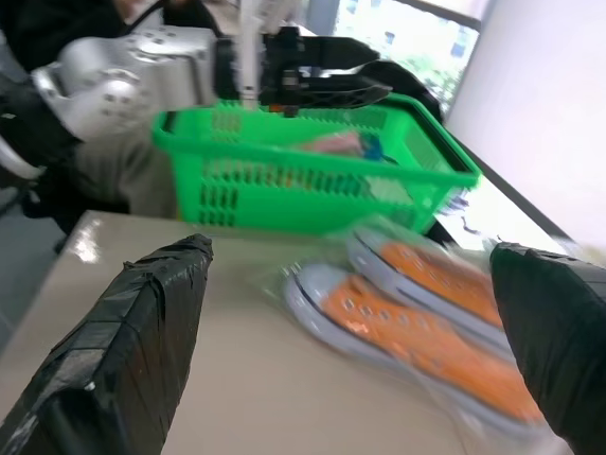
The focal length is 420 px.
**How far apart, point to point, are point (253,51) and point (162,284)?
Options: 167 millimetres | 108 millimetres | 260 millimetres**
260 millimetres

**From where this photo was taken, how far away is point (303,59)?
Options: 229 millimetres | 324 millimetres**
324 millimetres

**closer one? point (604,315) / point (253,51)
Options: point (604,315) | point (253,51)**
point (604,315)

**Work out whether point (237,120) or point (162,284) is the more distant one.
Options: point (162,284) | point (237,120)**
point (237,120)

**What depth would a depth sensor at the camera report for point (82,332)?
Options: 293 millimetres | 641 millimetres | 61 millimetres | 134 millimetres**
61 millimetres

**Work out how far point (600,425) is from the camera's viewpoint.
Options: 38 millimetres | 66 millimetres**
66 millimetres

